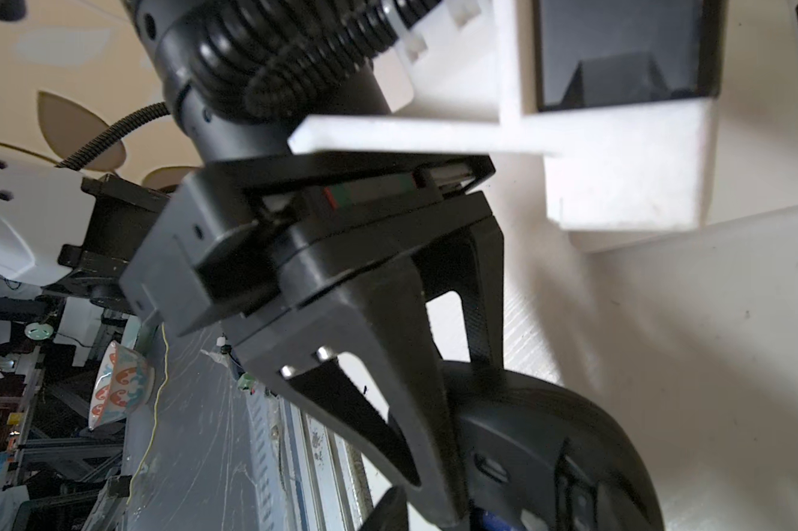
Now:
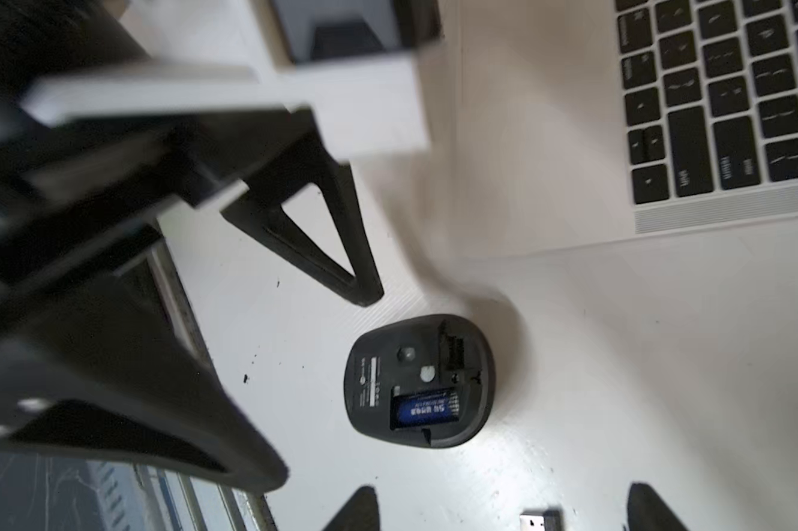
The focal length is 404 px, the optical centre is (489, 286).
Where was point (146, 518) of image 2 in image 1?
[284, 518]
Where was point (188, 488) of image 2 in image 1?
[315, 494]
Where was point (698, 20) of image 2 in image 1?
out of view
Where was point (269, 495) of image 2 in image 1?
hidden
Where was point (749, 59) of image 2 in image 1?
out of view
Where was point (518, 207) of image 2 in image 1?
hidden
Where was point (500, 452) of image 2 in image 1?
hidden
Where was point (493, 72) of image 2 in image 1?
hidden
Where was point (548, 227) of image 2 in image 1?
hidden
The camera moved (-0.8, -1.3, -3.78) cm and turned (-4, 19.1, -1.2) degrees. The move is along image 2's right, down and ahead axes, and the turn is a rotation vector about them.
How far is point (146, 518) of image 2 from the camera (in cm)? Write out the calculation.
In image 1: (284, 518)
Lens distortion: small, but non-square pixels can throw off triangulation
Estimated depth ≈ 28.5 cm
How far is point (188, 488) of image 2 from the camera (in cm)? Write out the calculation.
In image 1: (315, 494)
Lens distortion: small, but non-square pixels can throw off triangulation
Estimated depth ≈ 27.9 cm
